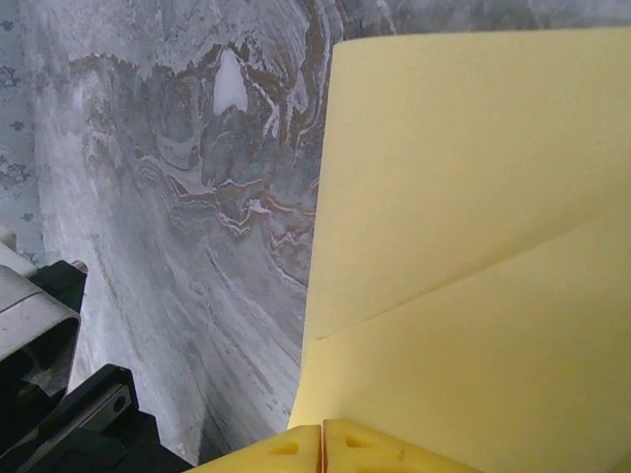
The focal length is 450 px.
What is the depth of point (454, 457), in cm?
7.2
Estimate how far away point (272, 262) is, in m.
0.119
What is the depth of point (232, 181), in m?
0.132
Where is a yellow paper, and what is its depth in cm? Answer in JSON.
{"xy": [494, 322], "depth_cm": 6.4}
